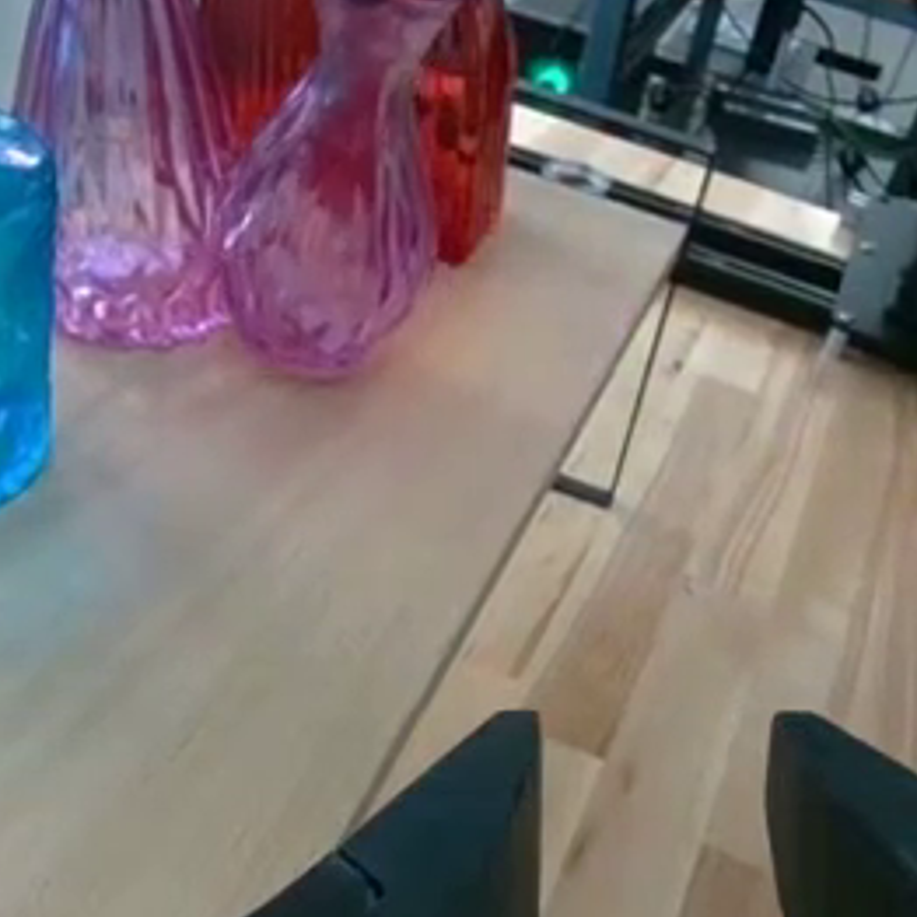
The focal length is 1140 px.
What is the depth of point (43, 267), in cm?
24.6
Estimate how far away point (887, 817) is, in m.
0.082
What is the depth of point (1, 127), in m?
0.236
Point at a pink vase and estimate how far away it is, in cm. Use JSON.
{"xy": [330, 211], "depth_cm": 28.8}
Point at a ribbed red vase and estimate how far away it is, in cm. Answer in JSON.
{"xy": [260, 15], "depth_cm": 36.4}
